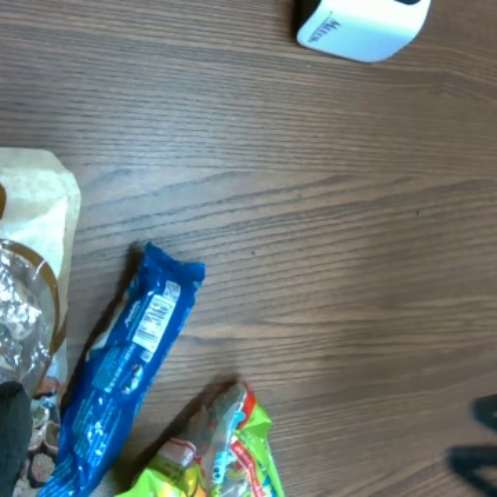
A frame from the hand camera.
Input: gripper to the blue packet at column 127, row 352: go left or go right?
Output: Left
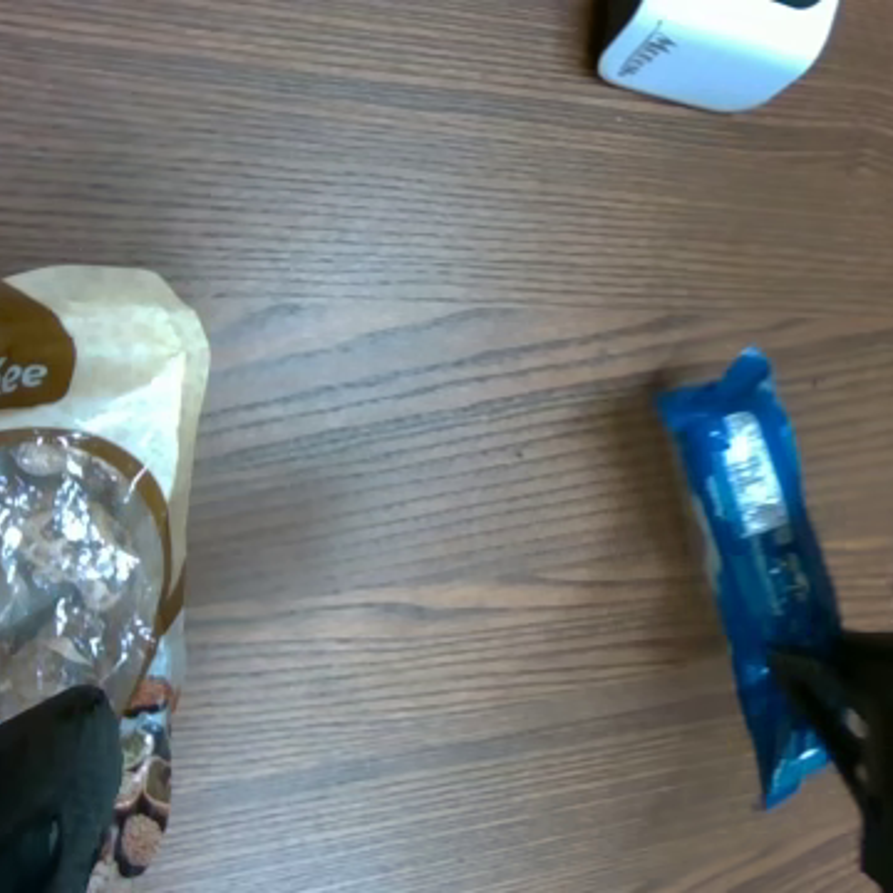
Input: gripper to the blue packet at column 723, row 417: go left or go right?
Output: Right
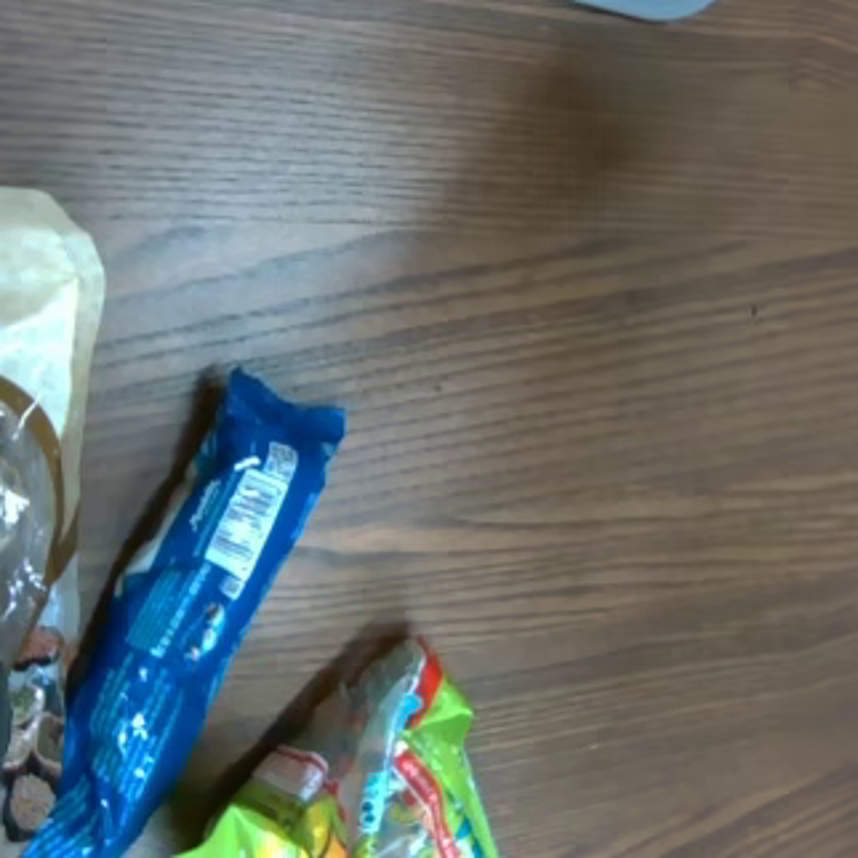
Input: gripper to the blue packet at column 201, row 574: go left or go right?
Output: Left
